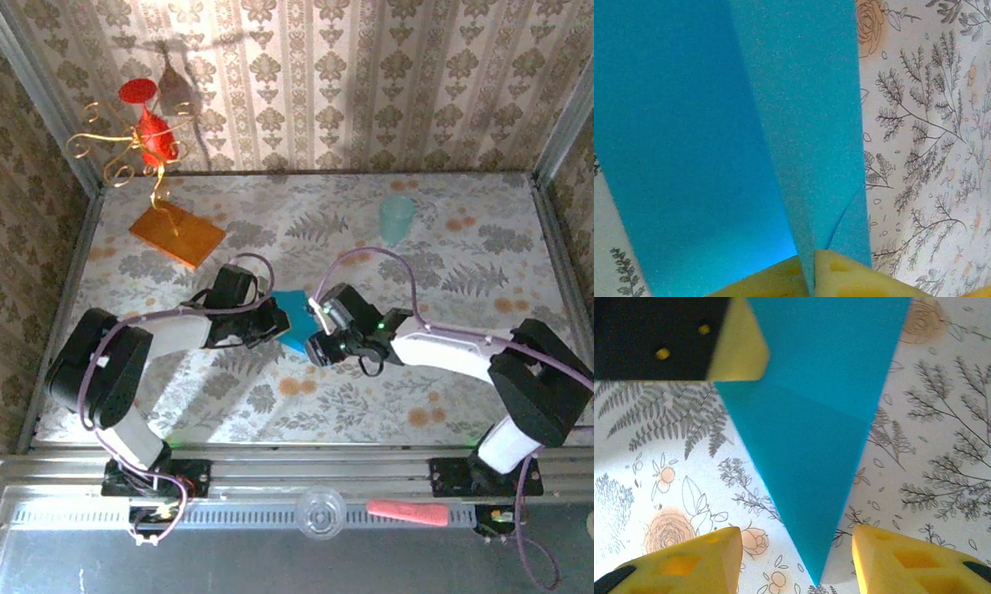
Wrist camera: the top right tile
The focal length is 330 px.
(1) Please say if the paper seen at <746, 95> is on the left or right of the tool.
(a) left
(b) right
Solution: (a)
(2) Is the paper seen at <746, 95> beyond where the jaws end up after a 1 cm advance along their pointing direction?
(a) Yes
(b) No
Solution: (a)
